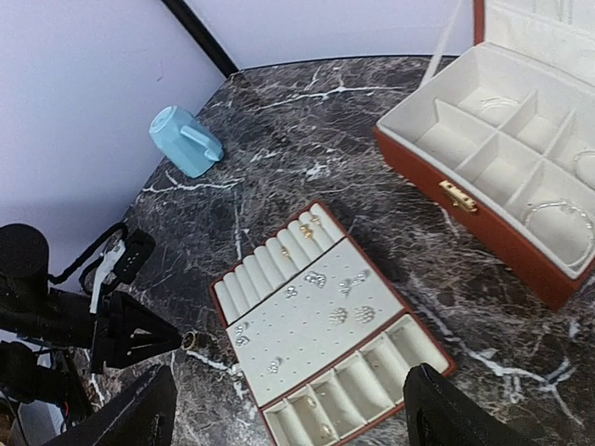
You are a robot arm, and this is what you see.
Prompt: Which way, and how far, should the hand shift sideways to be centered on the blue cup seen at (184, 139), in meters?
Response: Left by 0.163 meters.

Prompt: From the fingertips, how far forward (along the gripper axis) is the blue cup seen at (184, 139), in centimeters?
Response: Around 41.1 centimeters.

